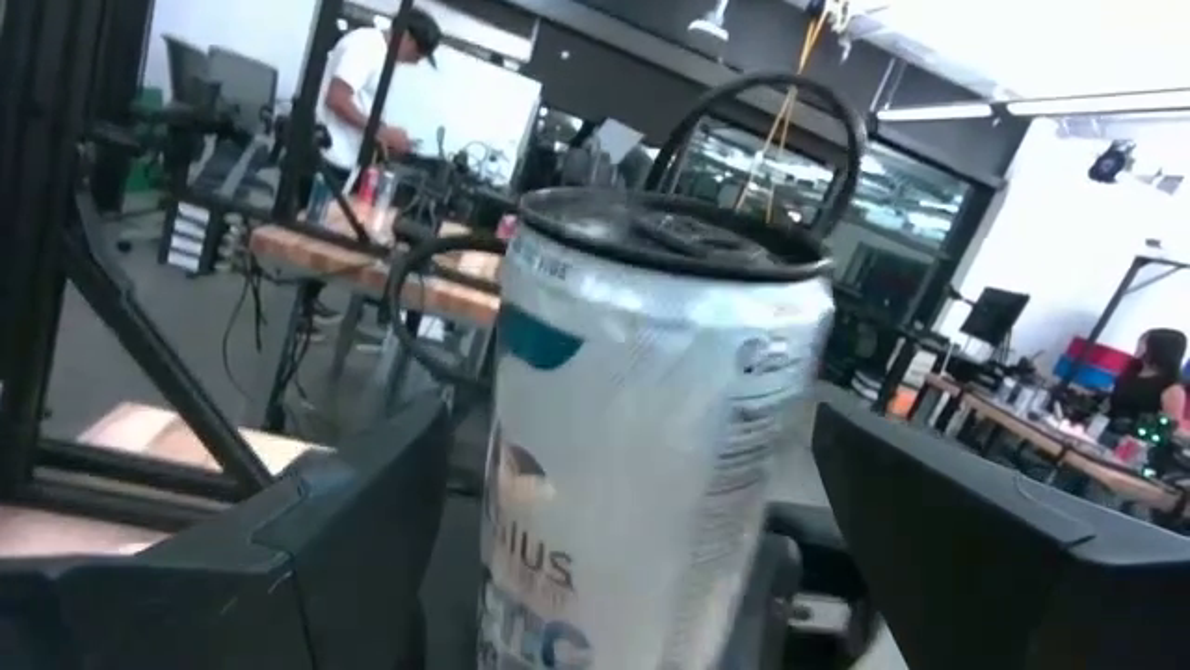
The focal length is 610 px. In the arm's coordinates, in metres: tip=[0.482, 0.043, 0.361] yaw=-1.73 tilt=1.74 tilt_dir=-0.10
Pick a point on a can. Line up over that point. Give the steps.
Can: at (649, 428)
Where the gripper would land: (584, 597)
Offset right in the image ≈ -0.002 m
Offset up in the image ≈ -0.011 m (measured parallel to the ground, though from here the point appears above the landing spot)
Image right, in the arm's axes = (cos(yaw), sin(yaw)) = (cos(-1.73), sin(-1.73)) = (-0.159, -0.987)
Image up, in the arm's axes = (-sin(yaw), cos(yaw)) = (0.987, -0.159)
Move = offset right × image right + offset up × image up = -0.002 × (-0.159, -0.987) + (-0.011) × (0.987, -0.159) = (-0.011, 0.004) m
New position = tip + move = (0.482, 0.043) + (-0.011, 0.004) = (0.471, 0.047) m
Distance to move = √((-0.011)² + 0.004²) = 0.012 m
Lined up already (within 0.02 m)? 0.012 < 0.02, so yes
